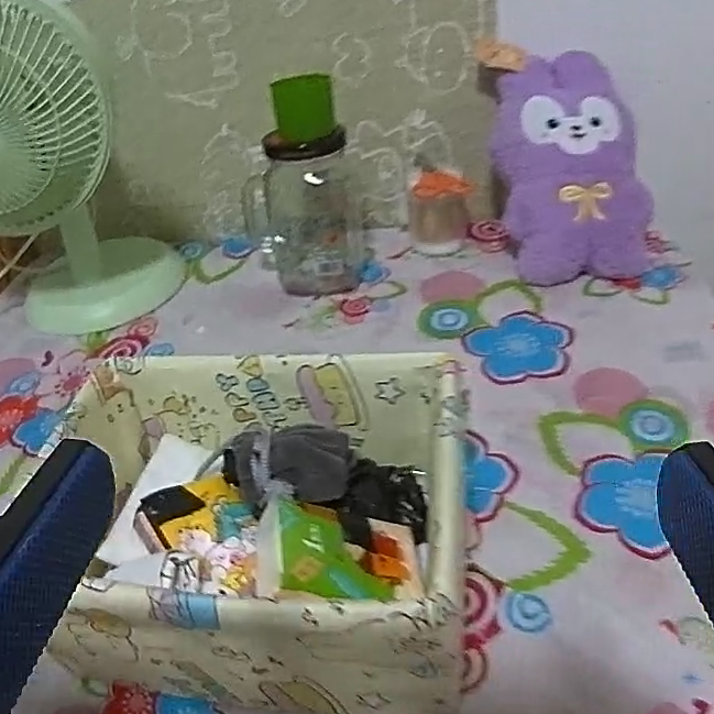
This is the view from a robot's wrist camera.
To bring the purple plush rabbit to the green lid, is the motion to the right or to the left in the image?
Left.

vertically in the picture, does the pale yellow fabric basket at pixel 270,648 go down or up to reach the green desk fan?
Up.

Which direction, right or left, gets the green desk fan over to the pale yellow fabric basket at pixel 270,648?
Right.

